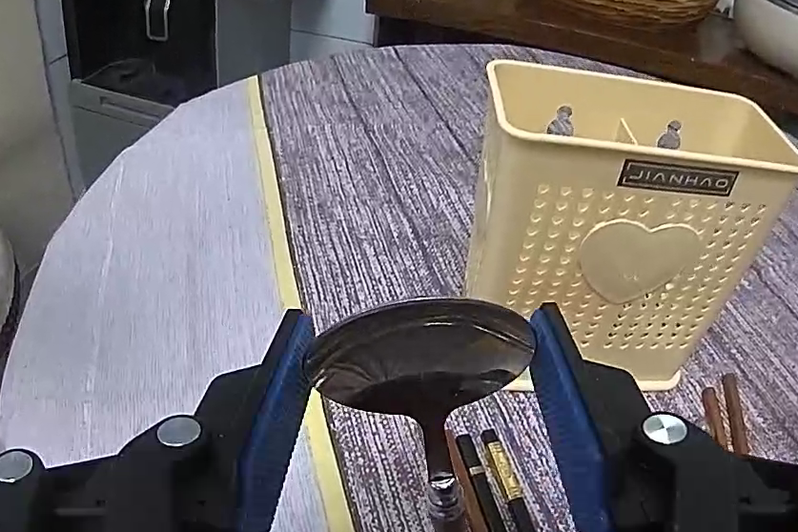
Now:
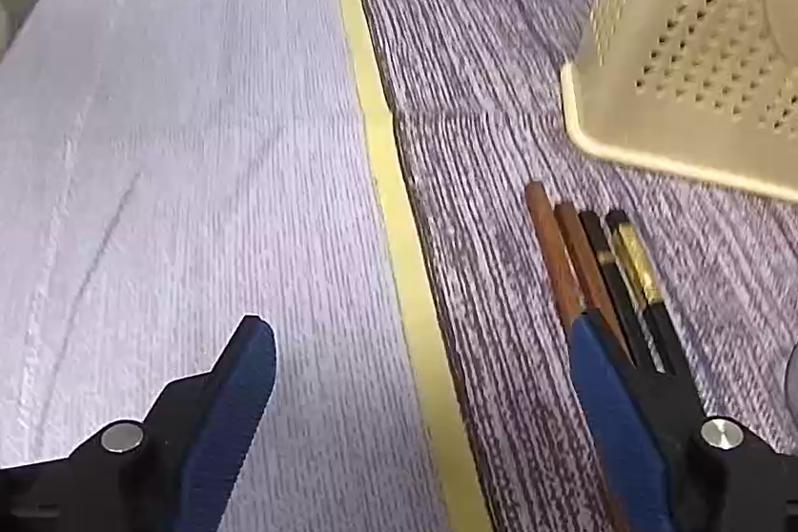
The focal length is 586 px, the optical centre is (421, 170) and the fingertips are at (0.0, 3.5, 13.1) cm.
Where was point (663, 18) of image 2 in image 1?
[503, 295]
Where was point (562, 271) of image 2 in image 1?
[444, 482]
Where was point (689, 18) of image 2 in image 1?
[524, 291]
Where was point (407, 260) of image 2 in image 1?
[330, 485]
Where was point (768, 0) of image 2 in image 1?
[585, 270]
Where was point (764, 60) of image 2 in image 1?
[596, 306]
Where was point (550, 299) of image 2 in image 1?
[433, 503]
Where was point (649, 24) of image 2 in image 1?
[493, 299]
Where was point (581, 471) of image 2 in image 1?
out of view
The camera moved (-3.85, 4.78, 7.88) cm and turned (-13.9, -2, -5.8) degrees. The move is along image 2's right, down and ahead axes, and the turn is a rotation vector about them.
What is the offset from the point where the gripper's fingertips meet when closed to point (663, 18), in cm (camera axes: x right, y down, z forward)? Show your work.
Match in image 1: (503, 295)
Lens distortion: too large to triangulate
Estimated depth ≈ 17.9 cm
Right of the camera ≈ 8.1 cm
Down from the camera ≈ -5.1 cm
From the fingertips = (right, down, depth) − fingertips = (8.1, -5.1, 17.9) − (0.0, 3.5, 13.1) = (8.1, -8.6, 4.8) cm
Would closing now pinch that exact spot? no
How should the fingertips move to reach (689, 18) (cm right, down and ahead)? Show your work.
Match in image 1: (524, 291)
Lens distortion: too large to triangulate
Estimated depth ≈ 17.7 cm
Right of the camera ≈ 9.0 cm
Down from the camera ≈ -5.1 cm
From the fingertips = (right, down, depth) − fingertips = (9.0, -5.1, 17.7) − (0.0, 3.5, 13.1) = (9.0, -8.6, 4.6) cm
Would closing now pinch that exact spot? no
